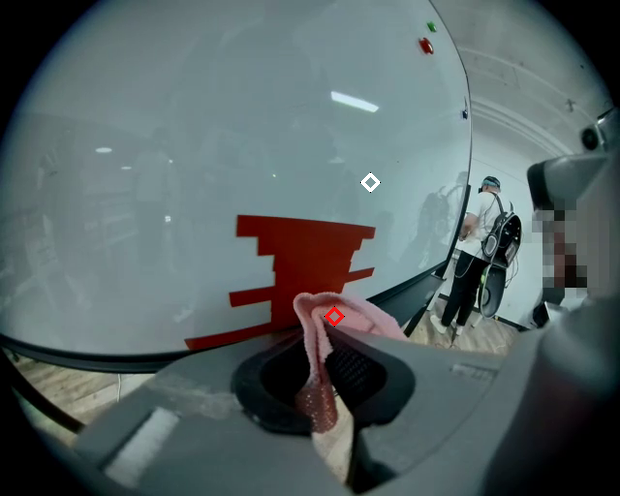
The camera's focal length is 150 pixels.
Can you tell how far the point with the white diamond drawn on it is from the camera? 10.5 cm.
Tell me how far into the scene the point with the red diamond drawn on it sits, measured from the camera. 10.7 cm.
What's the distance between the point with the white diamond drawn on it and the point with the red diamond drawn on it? 10.9 cm.
